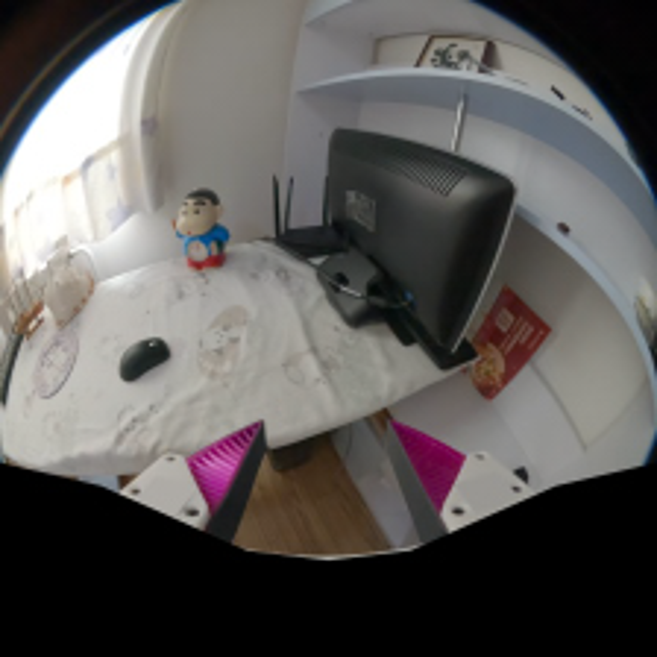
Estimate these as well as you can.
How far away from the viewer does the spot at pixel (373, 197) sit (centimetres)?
42.1 centimetres
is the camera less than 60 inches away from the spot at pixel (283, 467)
yes
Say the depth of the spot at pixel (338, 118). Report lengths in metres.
0.718 metres
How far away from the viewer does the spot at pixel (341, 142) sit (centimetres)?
46.4 centimetres
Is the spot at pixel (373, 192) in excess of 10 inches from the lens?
yes
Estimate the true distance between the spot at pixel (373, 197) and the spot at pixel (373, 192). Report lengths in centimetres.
1.2 centimetres
